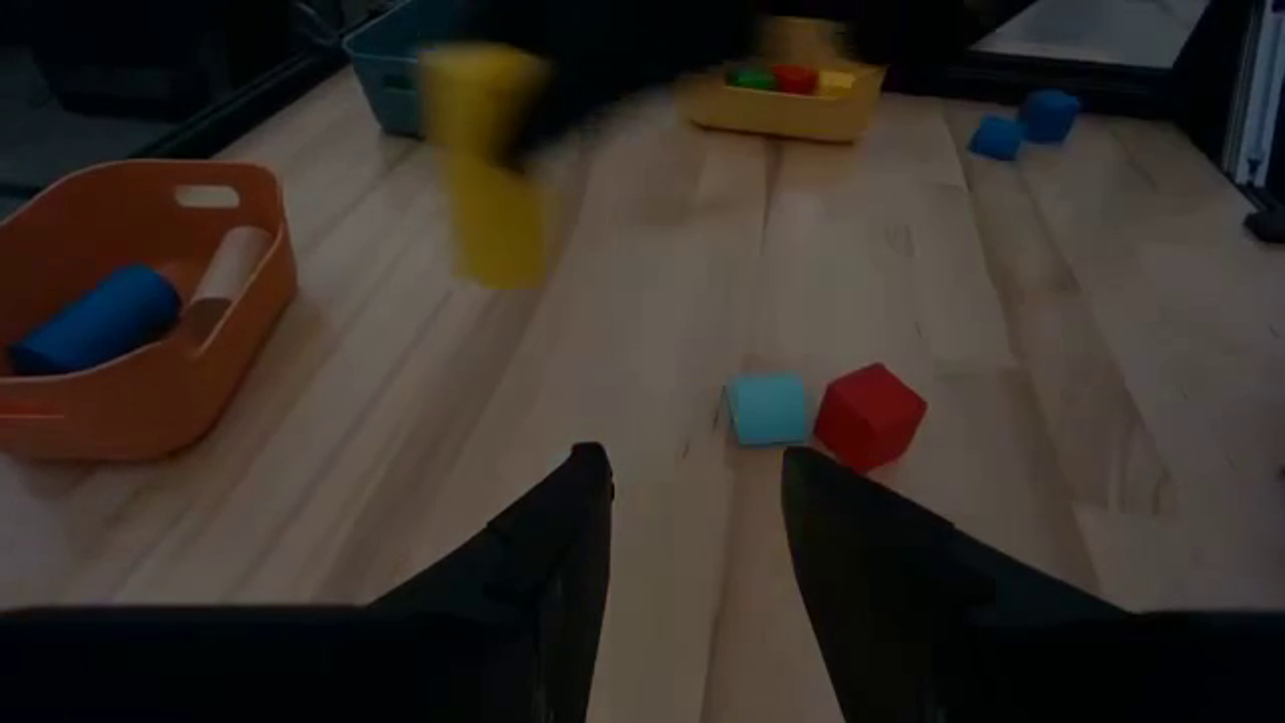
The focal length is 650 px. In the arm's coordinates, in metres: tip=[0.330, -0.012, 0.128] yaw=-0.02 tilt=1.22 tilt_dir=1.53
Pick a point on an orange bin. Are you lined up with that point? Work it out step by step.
Orange bin: at (121, 320)
Going straight down, the gripper lands: below the picture
Error right in the picture ≈ -0.241 m
Error up in the picture ≈ 0.160 m
Picture right, in the arm's axes = (cos(yaw), sin(yaw)) = (cos(-0.02), sin(-0.02)) = (1.000, -0.020)
Picture up, in the arm's axes = (-sin(yaw), cos(yaw)) = (0.020, 1.000)
Move = error right × picture right + error up × picture up = -0.241 × (1.000, -0.020) + 0.160 × (0.020, 1.000) = (-0.238, 0.165) m
Goal = tip + move = (0.330, -0.012) + (-0.238, 0.165) = (0.092, 0.153) m
Distance to move = √((-0.238)² + 0.165²) = 0.290 m
Lined up (within 0.02 m)? 0.290 ≥ 0.02, so no
